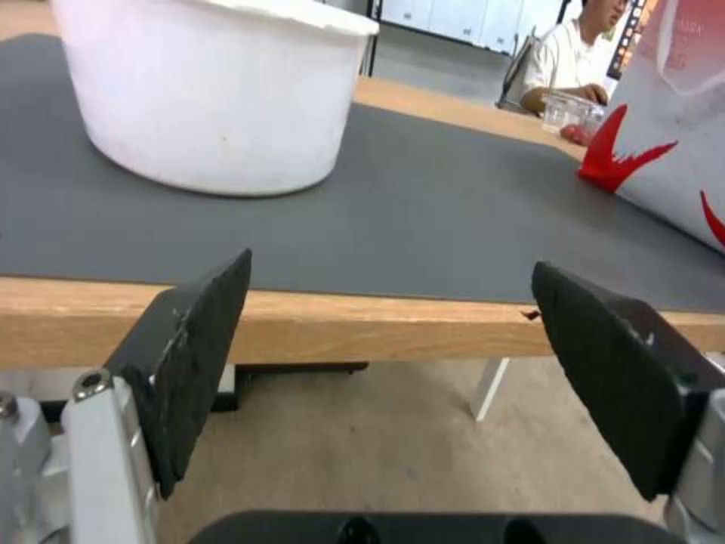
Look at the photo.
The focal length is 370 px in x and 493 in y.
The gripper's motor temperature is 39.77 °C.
Query: Need the farther of the bag at x=673, y=128 and the spot at pixel x=44, y=306 from the camera.
Result: The bag at x=673, y=128.
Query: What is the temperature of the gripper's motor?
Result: 39.77 °C
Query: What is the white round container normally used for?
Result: Holding things
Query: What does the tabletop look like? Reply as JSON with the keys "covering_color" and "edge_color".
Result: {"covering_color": "dark gray", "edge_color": "light wood brown"}
Query: How far from the spot at pixel x=125, y=314 is the bag at x=673, y=128?
Result: 53 centimetres.
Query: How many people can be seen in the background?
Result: One
